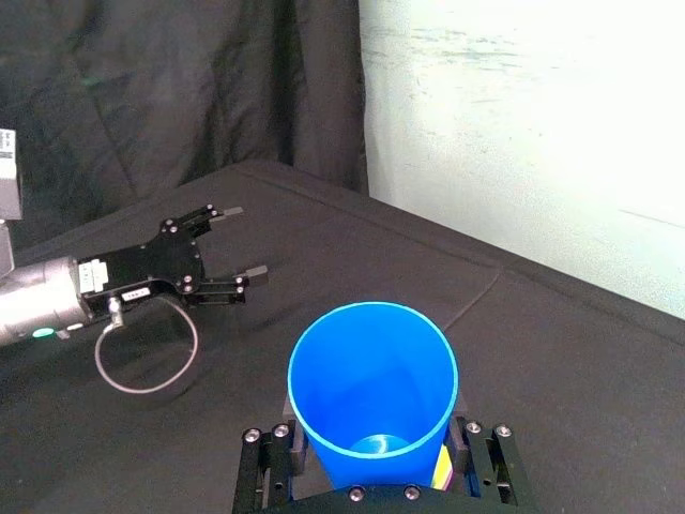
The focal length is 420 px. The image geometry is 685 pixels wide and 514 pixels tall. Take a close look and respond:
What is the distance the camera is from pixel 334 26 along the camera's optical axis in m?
0.759

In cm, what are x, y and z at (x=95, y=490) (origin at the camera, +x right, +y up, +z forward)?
(-20.1, -18.2, 33.4)

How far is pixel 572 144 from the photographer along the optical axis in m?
0.665

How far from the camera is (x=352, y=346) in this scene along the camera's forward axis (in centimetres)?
17.3

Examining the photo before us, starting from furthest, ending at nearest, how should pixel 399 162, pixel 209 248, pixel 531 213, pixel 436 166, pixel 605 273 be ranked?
1. pixel 399 162
2. pixel 436 166
3. pixel 531 213
4. pixel 605 273
5. pixel 209 248

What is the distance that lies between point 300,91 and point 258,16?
0.519ft

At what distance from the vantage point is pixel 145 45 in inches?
26.49

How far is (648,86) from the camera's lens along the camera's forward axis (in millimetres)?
554

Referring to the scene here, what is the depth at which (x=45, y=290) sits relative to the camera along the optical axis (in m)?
0.322

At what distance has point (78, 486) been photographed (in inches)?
13.34

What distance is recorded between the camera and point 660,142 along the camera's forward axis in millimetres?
573

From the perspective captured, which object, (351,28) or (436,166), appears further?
(436,166)

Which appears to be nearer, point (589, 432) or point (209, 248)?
point (589, 432)

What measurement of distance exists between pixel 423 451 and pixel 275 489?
0.164 ft

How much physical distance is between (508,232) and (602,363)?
49.5 cm

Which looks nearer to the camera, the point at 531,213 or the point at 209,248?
the point at 209,248

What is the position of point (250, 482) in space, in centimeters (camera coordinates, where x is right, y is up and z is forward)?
(-3.2, -7.2, 13.9)

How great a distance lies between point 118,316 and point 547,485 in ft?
1.149

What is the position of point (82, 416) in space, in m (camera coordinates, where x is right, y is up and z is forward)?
(-0.249, -0.144, 0.394)

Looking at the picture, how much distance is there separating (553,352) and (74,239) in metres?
0.704

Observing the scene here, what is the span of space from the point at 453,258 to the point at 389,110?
526mm

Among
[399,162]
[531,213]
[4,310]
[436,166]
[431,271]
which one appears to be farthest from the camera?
[399,162]

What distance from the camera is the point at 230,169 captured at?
32.55 inches
